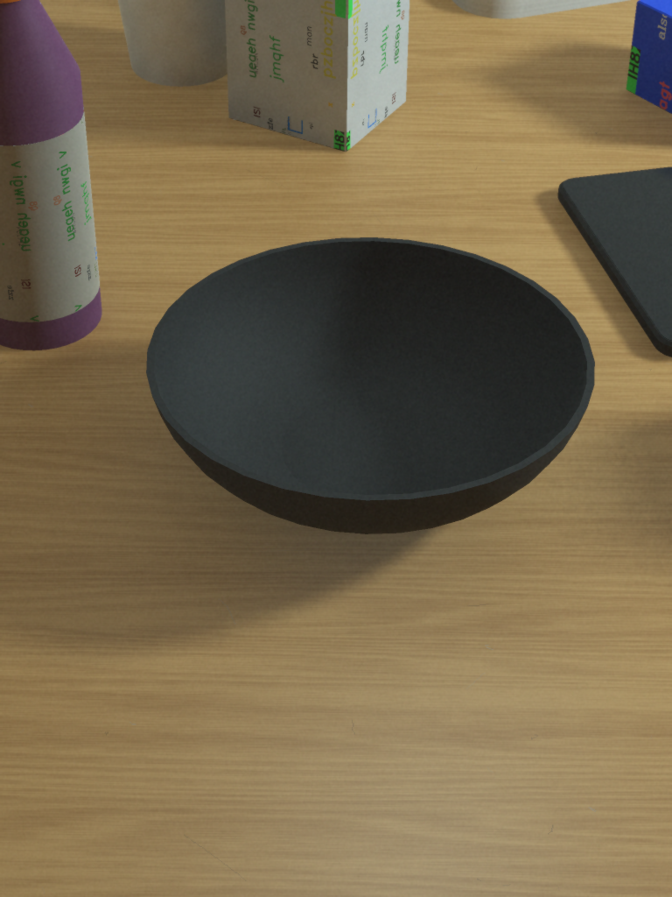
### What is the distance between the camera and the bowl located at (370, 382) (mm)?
732 mm

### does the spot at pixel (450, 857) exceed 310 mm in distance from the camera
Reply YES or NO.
YES

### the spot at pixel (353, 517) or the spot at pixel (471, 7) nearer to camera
the spot at pixel (353, 517)

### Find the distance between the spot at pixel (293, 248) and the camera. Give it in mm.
730 mm

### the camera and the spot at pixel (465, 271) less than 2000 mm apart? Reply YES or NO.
YES

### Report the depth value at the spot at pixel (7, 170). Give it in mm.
700 mm

